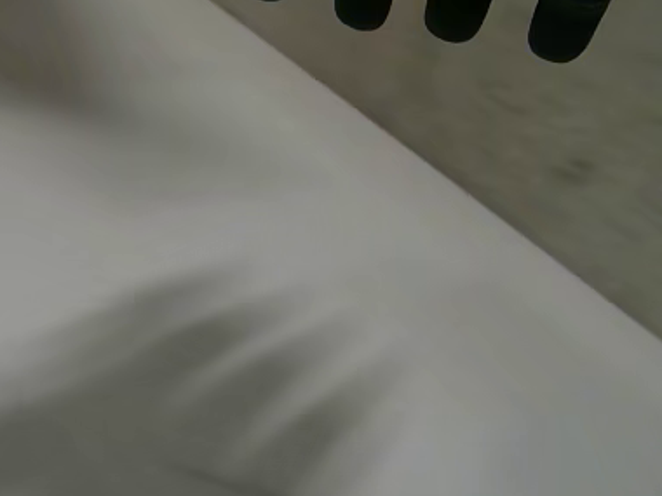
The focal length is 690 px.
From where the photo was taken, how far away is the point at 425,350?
33.0 cm

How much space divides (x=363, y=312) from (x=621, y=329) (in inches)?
12.19

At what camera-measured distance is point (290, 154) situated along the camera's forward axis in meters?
0.452

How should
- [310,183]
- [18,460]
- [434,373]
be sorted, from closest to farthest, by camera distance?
[18,460] < [434,373] < [310,183]

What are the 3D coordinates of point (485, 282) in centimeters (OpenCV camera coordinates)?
(9.9, 2.3, 46.5)

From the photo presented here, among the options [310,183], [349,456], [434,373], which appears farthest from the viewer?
[310,183]

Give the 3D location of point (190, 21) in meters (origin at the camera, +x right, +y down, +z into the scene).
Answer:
(-0.126, -0.203, 0.609)

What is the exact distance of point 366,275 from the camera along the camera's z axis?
1.186 feet

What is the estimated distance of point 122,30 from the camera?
0.472 meters

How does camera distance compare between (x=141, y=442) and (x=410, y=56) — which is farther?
(x=410, y=56)

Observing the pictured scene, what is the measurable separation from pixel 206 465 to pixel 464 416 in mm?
142

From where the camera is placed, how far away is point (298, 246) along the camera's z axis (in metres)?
0.344

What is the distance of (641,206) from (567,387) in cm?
27.9

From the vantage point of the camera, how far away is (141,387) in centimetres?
20.3

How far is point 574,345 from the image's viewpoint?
0.462 m

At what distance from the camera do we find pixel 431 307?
1.240ft

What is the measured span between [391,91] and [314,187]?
0.296 meters

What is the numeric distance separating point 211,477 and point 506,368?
0.216 metres

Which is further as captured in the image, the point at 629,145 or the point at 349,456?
the point at 629,145

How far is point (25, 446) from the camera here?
6.44 inches

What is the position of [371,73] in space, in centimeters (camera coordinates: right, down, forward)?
(3.9, -17.2, 69.5)

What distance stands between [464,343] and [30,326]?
23.1cm

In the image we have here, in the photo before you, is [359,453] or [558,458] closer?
[359,453]
